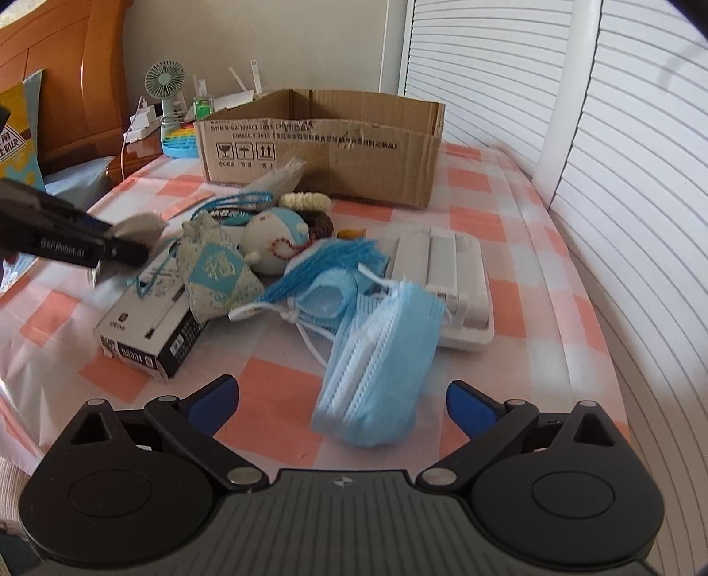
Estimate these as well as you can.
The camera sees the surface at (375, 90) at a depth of 37.0 inches.
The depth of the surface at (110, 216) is 12.0 inches.
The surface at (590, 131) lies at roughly 10.9 inches from the camera.
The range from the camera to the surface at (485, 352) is 7.4 inches.
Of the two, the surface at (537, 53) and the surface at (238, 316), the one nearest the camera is the surface at (238, 316).
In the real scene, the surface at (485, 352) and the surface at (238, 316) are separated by 5.8 inches, point to point.
